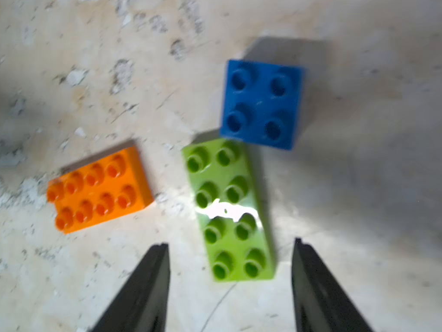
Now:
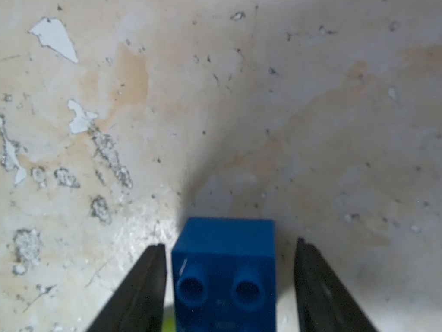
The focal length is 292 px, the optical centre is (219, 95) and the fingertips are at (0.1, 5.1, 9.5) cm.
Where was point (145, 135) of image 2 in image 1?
out of view
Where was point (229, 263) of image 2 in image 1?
[270, 67]
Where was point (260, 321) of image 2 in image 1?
[283, 110]
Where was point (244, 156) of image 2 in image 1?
[291, 15]
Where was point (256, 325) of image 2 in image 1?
[279, 113]
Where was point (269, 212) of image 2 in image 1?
[304, 62]
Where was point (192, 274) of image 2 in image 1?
[240, 70]
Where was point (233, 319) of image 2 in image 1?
[266, 110]
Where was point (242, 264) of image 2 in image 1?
[277, 70]
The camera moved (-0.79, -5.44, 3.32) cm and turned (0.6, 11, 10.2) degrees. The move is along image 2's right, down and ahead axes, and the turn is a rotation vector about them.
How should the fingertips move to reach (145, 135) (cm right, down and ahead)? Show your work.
Match in image 1: out of view, so can't triangulate
Depth by eye ≈ 10.5 cm
Right of the camera = (x − centre x) × depth ÷ focal length = (145 − 219) × 10.5 ÷ 292 = -2.7 cm
Down from the camera = (y − centre y) × depth ÷ focal length = (135 − 95) × 10.5 ÷ 292 = 1.4 cm
From the fingertips = (right, down, depth) − fingertips = (-2.7, 1.4, 10.5) − (0.1, 5.1, 9.5) = (-2.8, -3.7, 1.0) cm
If I closed now, would that point be between the fingertips? no
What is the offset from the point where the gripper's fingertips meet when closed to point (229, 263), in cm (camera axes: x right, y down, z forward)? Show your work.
Match in image 1: (270, 67)
Lens distortion: small
Corrected for the turn = (270, 67) rotated by (-0.6, -11, -10.2) degrees = (208, 67)
Shift in y = 67 − 263 = -196 px
Pixels from centre = 67 − 95 = -28 px
Depth = (focal length × move down − pixels from centre × move ahead) ÷ shift = (292 × (-5.44) − (-28) × 3.32) ÷ (-196) = (-1588.48 − (-92.96)) ÷ (-196) = -1495.52 ÷ (-196) = 7.6 cm
Right of the camera ≈ 0.2 cm
Down from the camera ≈ 4.1 cm
From the fingertips = (right, down, depth) − fingertips = (0.2, 4.1, 7.6) − (0.1, 5.1, 9.5) = (0.1, -1.0, -1.9) cm
If I closed now, would that point be between the fingertips? maybe
